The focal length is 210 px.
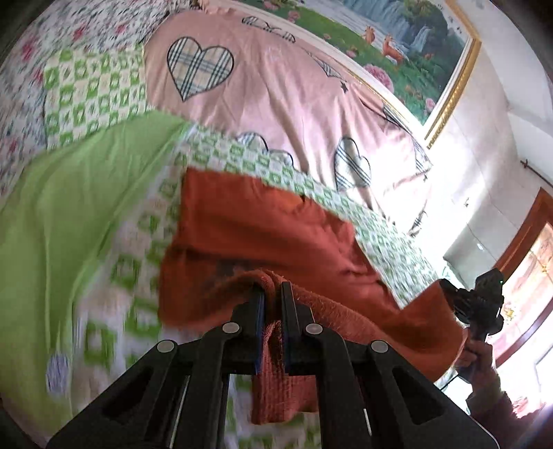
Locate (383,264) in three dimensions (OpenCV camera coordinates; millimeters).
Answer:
(337, 97, 581)

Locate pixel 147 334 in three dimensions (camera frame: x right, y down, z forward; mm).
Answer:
(-129, 106, 175)

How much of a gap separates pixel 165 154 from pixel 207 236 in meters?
0.241

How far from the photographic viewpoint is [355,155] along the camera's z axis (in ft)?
2.199

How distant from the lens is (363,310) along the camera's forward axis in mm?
384

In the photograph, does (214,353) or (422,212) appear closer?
(214,353)

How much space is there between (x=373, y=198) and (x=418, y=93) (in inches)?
24.67

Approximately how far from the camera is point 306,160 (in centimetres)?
66.6

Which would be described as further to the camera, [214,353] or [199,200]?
[199,200]

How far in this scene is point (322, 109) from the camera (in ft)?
1.836

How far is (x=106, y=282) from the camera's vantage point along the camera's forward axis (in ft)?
0.597

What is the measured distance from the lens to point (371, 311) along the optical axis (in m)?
0.390

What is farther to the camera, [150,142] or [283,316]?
[150,142]

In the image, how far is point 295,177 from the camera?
2.104 feet

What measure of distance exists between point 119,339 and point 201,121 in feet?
1.995

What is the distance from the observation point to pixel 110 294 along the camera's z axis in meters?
0.177

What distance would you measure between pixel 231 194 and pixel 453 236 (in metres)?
1.691
